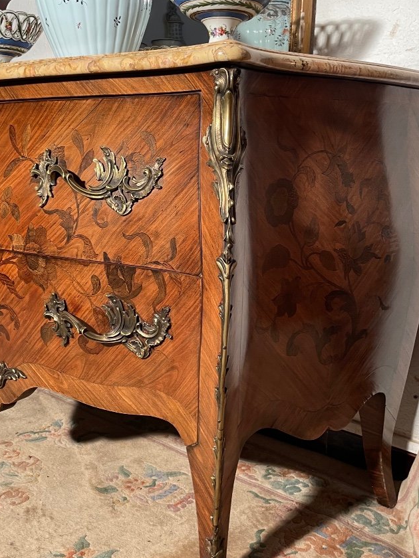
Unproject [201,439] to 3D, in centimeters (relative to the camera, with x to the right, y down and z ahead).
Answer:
(-1, 24, 92)

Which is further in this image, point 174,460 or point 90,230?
point 174,460

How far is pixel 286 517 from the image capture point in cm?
123

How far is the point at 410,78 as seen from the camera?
107cm

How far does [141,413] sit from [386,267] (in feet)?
1.63

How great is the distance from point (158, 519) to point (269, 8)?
115 centimetres

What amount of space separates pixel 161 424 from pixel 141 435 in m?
0.09

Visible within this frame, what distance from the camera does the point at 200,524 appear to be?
0.96m

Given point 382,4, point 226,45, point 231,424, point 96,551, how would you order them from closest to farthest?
1. point 226,45
2. point 231,424
3. point 96,551
4. point 382,4

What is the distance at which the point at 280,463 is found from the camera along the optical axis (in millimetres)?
1460

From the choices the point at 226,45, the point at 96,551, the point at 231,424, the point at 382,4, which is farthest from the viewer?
the point at 382,4

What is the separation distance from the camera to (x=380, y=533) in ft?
3.94

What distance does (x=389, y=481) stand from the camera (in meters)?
1.28

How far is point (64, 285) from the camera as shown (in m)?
1.02

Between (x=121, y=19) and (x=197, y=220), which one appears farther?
(x=121, y=19)

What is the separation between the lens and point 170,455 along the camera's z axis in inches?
57.7

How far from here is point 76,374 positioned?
41.6 inches

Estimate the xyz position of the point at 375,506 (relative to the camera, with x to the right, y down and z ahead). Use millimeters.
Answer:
(345, 475, 1291)

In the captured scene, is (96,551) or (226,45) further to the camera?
(96,551)

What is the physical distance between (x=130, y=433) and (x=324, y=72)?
105 centimetres

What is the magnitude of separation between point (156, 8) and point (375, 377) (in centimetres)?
112

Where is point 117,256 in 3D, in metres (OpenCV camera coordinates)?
(-0.14, -0.04, 0.95)

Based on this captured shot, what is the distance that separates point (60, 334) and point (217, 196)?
1.33 ft
